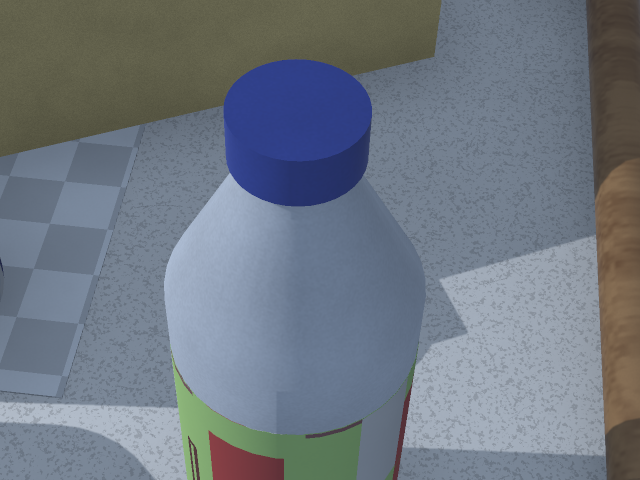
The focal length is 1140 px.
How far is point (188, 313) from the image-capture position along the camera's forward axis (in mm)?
257

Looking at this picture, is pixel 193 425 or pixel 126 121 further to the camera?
pixel 126 121

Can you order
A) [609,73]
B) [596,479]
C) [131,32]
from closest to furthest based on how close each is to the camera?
[596,479] → [131,32] → [609,73]

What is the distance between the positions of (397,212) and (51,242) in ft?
0.45

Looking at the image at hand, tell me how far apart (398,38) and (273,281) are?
0.28 metres

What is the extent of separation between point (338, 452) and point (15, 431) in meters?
0.16

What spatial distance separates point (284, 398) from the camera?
25.3 centimetres

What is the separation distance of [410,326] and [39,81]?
246mm

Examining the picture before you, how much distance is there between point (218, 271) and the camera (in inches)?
9.74

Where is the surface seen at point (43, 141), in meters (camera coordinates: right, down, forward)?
(-0.116, -0.041, 0.475)

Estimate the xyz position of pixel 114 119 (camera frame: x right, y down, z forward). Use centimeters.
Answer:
(-8.7, -5.1, 48.0)

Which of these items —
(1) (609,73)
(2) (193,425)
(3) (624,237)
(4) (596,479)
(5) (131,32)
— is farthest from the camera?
(1) (609,73)

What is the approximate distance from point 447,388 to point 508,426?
0.083 ft

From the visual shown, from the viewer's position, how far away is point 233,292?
246 millimetres

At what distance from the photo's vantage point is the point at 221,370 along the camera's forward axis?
0.25 metres

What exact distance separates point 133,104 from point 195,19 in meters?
0.05

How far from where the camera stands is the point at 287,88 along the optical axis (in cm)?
23.3

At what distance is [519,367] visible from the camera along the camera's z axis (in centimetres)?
41.2

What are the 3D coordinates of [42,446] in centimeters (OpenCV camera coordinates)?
(-9.4, 7.0, 38.6)

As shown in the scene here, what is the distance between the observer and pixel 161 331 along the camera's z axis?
0.42 metres

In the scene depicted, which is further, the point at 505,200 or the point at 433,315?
the point at 505,200

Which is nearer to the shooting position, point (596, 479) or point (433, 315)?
point (596, 479)

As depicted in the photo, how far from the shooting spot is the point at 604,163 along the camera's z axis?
1.481 feet
